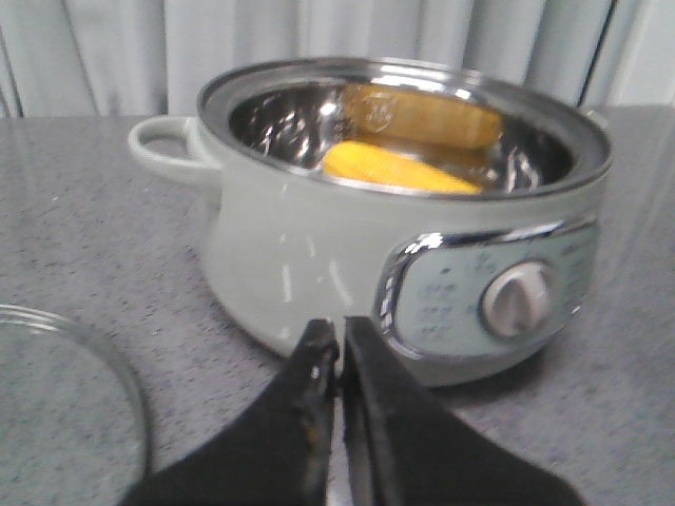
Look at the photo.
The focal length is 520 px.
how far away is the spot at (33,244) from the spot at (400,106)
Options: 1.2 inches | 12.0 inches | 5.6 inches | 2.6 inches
12.0 inches
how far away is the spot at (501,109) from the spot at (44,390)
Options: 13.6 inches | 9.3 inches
13.6 inches
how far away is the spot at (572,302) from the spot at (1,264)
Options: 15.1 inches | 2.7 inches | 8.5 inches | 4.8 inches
15.1 inches
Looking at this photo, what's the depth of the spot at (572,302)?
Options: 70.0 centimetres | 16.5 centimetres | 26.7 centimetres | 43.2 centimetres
26.7 centimetres
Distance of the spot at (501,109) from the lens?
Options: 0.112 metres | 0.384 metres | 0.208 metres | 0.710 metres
0.384 metres
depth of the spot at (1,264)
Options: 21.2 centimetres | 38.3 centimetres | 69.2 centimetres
38.3 centimetres
